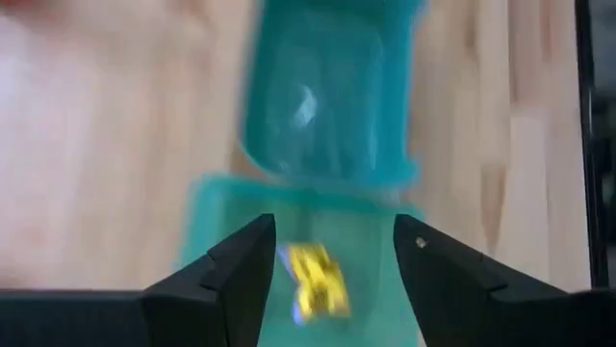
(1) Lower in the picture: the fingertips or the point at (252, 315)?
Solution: In the picture, the point at (252, 315) appears lower than the fingertips.
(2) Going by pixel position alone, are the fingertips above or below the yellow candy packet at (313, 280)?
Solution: In the image, the fingertips are above the yellow candy packet at (313, 280).
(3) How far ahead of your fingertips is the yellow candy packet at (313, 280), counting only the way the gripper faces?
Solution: Looks like 123 mm.
